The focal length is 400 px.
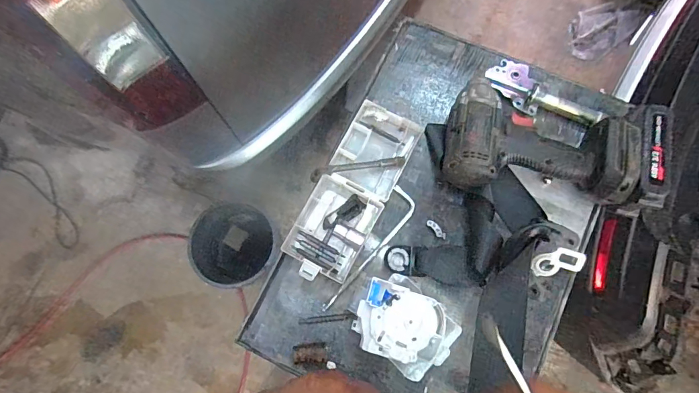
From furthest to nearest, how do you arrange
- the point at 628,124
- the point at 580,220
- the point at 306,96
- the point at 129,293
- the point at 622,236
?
the point at 129,293 → the point at 306,96 → the point at 622,236 → the point at 580,220 → the point at 628,124

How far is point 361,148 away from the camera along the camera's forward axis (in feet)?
1.677

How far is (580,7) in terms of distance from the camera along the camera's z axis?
1.600m

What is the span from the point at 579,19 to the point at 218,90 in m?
1.436

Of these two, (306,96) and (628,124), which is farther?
(306,96)

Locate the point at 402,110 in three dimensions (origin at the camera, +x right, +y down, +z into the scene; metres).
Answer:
(0.072, -0.116, 0.532)

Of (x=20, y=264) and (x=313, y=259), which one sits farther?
(x=20, y=264)

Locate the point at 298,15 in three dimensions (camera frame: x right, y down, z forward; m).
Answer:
(-0.173, -0.611, 1.332)

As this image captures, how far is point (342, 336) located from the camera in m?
0.467

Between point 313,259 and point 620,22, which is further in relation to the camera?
point 620,22

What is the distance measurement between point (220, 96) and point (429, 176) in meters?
0.983

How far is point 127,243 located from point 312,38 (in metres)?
0.977

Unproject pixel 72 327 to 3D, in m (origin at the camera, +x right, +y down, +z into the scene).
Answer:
(-0.941, 0.446, 1.346)

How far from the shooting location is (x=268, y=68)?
137.1 centimetres

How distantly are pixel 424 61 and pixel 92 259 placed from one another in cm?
139.3

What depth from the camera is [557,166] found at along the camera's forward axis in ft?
1.488

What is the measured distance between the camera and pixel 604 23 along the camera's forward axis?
155.9cm

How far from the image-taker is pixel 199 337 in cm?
131.5

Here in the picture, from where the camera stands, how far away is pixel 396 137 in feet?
1.708

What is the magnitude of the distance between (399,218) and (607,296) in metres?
0.735

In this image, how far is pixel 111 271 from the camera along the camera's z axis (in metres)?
1.380

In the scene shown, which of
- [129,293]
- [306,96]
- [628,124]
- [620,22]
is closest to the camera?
[628,124]

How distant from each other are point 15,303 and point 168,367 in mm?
609
